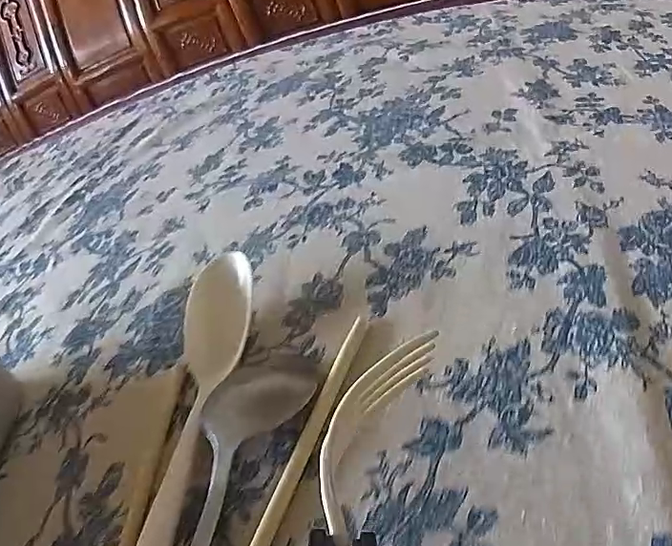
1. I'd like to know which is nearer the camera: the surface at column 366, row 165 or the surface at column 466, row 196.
The surface at column 466, row 196
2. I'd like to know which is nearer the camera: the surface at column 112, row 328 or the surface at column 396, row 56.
The surface at column 112, row 328
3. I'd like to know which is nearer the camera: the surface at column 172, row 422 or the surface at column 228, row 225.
The surface at column 172, row 422
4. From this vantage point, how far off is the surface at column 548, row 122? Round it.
31 centimeters
